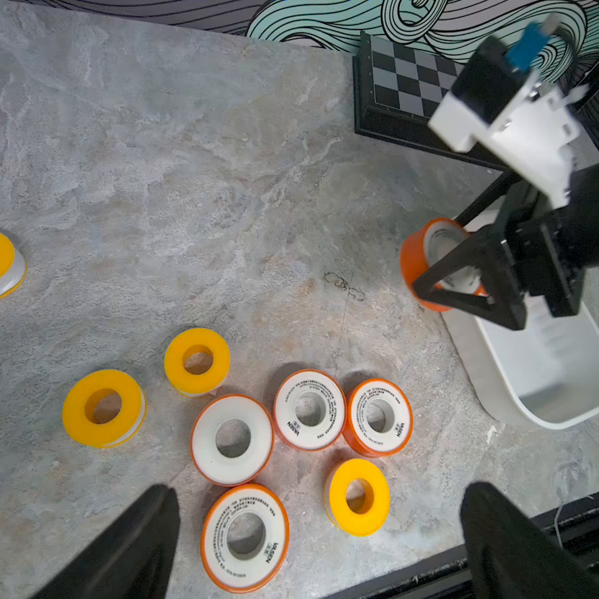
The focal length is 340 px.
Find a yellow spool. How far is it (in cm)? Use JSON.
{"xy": [362, 522], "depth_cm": 29.8}
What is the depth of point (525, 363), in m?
0.423
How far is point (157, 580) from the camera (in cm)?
8.2
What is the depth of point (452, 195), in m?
0.519
